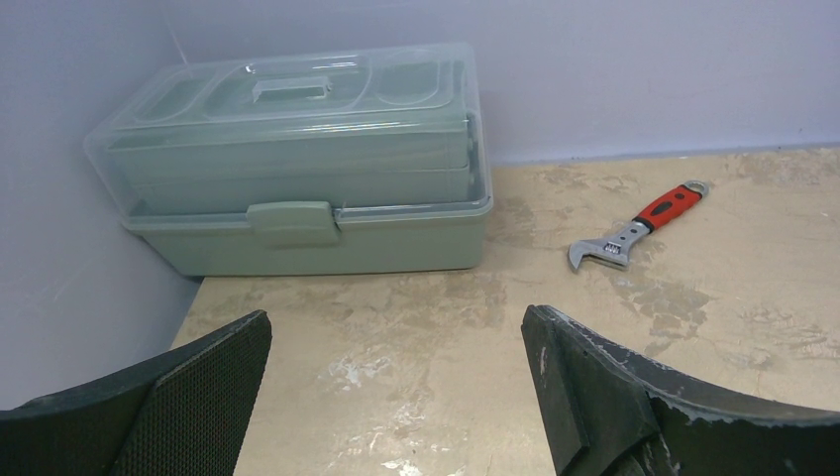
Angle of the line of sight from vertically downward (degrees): 45
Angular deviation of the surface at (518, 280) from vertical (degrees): 90
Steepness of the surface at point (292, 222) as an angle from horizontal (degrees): 89
